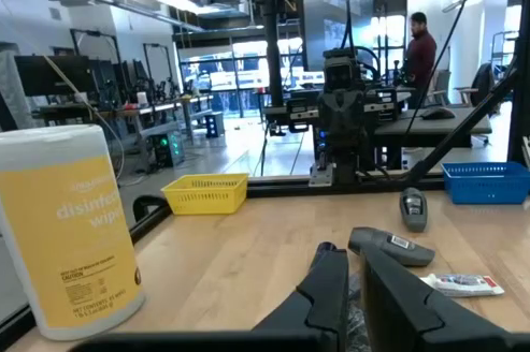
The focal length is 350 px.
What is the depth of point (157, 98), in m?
4.257
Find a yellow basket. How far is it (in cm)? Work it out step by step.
Position in the image: (201, 193)
Edge pixels: (163, 194), (245, 194)
Size in the image = 245 - 163 = 82 px
Real size ≈ 15.7 cm
Distance from the camera = focal length × real size / size in the image = 350 × 15.7 / 82 = 67.0 cm
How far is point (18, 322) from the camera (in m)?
0.379
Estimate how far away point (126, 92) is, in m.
4.062
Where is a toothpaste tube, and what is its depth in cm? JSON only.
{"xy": [457, 284], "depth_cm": 39.1}
